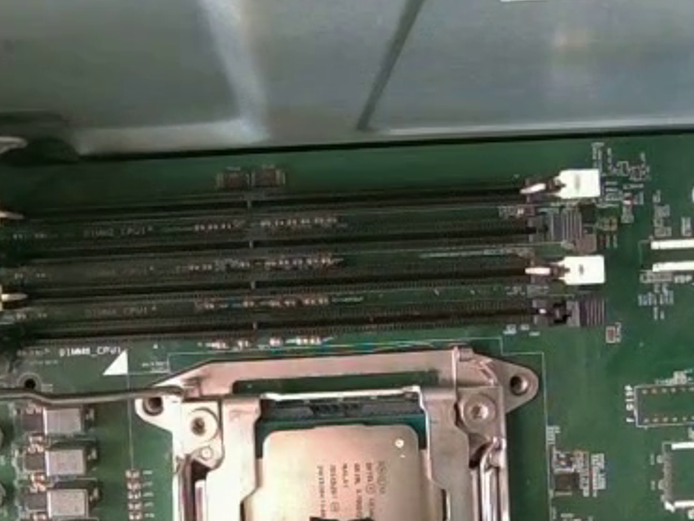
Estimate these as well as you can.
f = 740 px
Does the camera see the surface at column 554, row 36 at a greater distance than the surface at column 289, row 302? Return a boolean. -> false
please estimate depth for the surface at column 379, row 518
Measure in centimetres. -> approximately 18.4 centimeters
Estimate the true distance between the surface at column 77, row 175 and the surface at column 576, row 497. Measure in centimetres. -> approximately 15.4 centimeters
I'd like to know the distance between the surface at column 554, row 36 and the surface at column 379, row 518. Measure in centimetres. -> approximately 12.2 centimeters
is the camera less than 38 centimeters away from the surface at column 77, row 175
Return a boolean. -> true
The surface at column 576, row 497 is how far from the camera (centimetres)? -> approximately 19.6 centimeters
